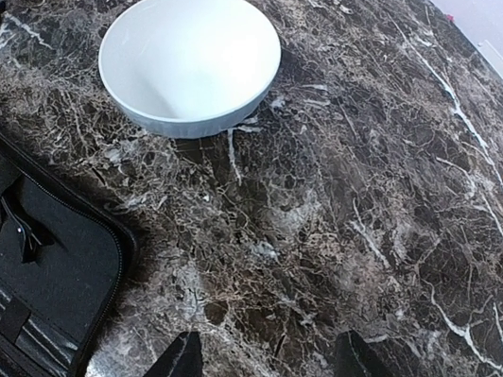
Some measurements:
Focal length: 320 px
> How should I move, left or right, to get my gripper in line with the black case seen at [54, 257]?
Left.
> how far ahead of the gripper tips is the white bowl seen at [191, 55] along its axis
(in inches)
7.6 inches.
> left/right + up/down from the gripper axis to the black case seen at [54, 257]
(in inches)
5.4 inches to the left / 1.2 inches down.
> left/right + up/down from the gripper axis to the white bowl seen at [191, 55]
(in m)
0.060 metres to the left / 0.076 metres up.
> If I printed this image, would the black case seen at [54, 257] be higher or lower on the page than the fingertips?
Higher.
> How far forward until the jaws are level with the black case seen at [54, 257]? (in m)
0.073 metres.
